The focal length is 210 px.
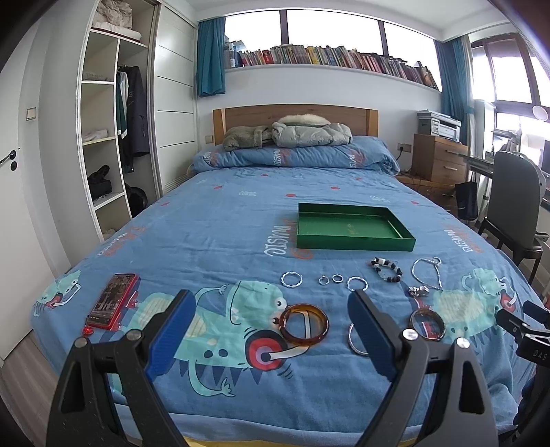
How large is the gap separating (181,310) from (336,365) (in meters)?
0.24

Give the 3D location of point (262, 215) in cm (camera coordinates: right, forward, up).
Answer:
(-3.1, 65.5, 5.0)

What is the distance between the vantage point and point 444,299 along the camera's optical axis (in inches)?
11.42

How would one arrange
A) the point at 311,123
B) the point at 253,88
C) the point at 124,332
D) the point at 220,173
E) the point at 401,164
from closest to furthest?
1. the point at 124,332
2. the point at 220,173
3. the point at 311,123
4. the point at 253,88
5. the point at 401,164

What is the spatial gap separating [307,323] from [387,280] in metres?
0.18

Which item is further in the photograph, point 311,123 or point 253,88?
point 253,88

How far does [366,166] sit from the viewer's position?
55.02 inches

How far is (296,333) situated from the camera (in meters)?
0.29

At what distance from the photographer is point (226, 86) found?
66.03 inches

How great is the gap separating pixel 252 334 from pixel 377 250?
1.111 feet

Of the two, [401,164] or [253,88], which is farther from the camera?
[401,164]

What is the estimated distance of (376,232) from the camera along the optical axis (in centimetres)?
53.3

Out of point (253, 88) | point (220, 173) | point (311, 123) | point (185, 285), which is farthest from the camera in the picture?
point (253, 88)

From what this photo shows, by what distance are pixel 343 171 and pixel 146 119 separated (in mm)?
1459

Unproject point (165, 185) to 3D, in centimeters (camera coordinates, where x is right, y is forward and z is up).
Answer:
(-84.1, 149.3, 36.3)

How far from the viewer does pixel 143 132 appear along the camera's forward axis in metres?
1.17

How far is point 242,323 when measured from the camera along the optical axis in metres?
0.31

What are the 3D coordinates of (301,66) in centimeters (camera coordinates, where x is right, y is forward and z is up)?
(27.3, 153.2, 155.5)

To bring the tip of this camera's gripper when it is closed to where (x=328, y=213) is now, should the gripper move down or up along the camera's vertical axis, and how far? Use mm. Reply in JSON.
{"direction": "up", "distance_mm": 92}

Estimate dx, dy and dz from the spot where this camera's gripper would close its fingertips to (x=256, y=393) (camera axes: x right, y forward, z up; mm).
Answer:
(-19, 74, -165)

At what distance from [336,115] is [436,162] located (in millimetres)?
1034

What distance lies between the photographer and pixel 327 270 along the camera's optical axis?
405mm

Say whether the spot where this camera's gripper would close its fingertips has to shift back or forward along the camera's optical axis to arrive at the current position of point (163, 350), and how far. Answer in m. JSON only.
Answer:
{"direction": "back", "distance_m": 0.062}

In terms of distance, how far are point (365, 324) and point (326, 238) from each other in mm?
381

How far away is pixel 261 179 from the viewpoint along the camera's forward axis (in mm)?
1111

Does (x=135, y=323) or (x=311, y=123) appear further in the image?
(x=311, y=123)

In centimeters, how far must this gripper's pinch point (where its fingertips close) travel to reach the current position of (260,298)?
23.3
